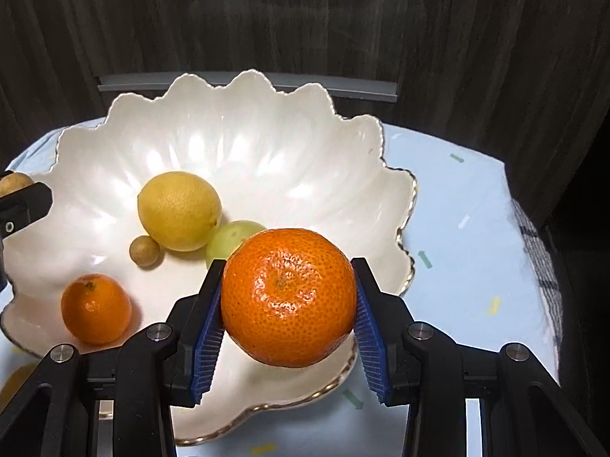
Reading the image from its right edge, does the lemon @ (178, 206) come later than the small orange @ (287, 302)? Yes
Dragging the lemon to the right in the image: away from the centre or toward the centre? Toward the centre
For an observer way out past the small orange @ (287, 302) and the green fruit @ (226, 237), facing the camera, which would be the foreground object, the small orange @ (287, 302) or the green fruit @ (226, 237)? The green fruit
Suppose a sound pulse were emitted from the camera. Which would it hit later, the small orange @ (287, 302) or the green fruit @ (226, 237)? The green fruit
